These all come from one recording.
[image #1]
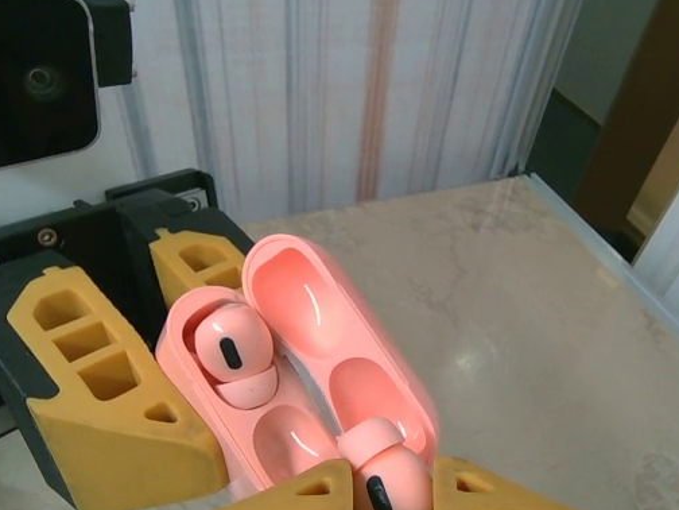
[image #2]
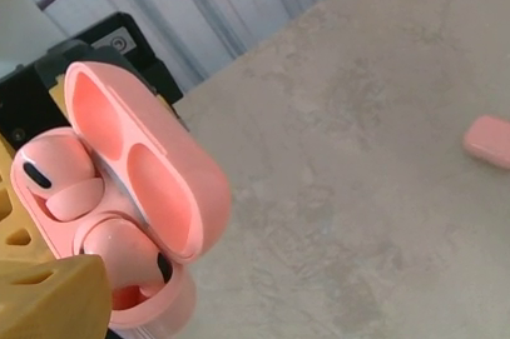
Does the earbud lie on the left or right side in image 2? Left.
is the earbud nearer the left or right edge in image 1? Left.
